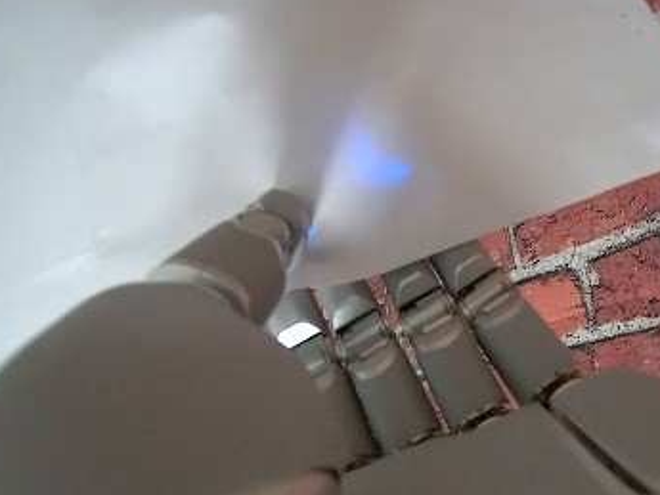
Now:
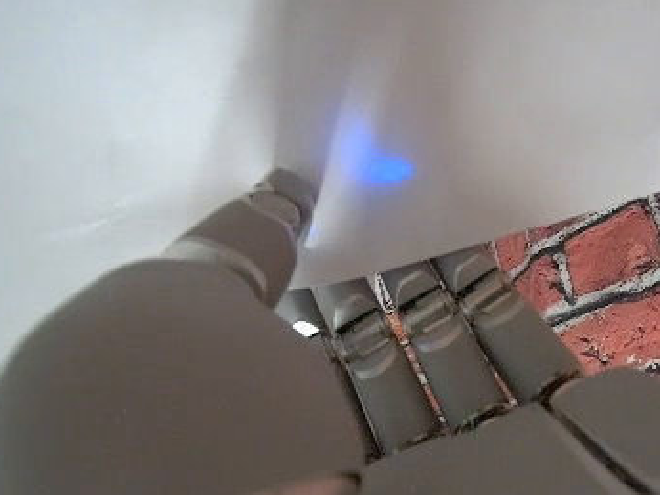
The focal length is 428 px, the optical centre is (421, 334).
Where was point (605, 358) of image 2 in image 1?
hidden
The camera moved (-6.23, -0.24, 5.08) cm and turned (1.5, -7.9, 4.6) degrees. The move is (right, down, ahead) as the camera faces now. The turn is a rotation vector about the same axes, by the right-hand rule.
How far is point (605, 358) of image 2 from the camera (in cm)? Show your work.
Same point in image 1: hidden, so can't triangulate
Depth ≈ 41.0 cm
